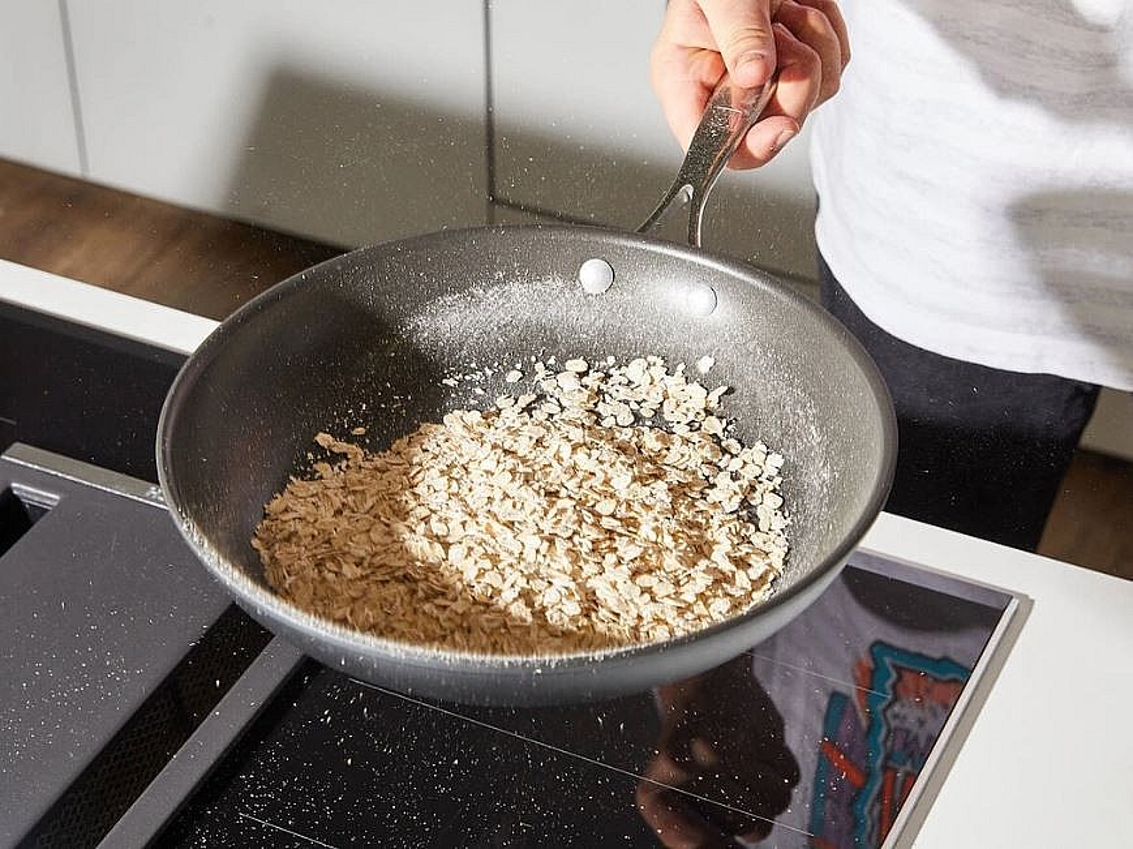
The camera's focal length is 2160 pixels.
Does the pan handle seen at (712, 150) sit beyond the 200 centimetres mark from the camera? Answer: No.
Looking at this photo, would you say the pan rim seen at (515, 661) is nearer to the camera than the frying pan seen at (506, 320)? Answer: Yes.
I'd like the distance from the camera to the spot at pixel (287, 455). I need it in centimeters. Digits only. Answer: 90.8
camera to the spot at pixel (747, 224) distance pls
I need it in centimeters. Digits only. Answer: 131.9
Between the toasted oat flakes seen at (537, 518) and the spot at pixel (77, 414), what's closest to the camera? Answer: toasted oat flakes seen at (537, 518)
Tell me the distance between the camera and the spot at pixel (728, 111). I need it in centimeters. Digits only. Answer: 92.0
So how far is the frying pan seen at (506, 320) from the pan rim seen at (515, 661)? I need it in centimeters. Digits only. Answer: 26.5
